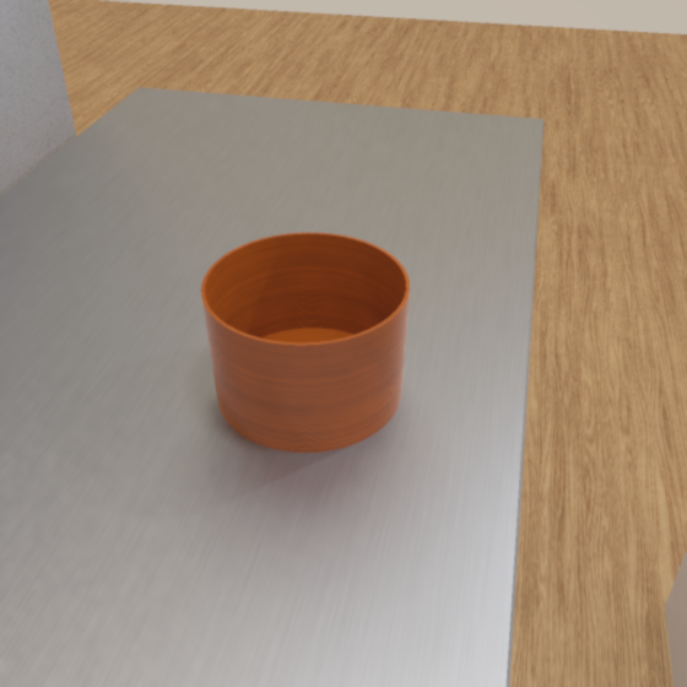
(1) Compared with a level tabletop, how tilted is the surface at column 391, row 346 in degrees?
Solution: 89
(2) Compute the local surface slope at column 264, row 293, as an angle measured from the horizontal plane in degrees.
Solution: 89
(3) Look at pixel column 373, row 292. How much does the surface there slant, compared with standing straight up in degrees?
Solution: 1
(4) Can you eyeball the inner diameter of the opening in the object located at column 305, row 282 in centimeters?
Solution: 13.3
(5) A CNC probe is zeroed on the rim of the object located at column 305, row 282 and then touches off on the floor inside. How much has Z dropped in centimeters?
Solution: 8.3
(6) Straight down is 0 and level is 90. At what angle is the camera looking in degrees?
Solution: 53
